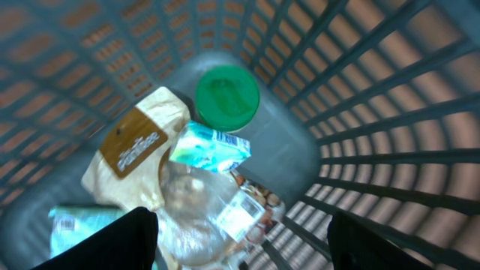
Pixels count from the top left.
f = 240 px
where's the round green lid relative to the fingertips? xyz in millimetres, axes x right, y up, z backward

-13, 73, -157

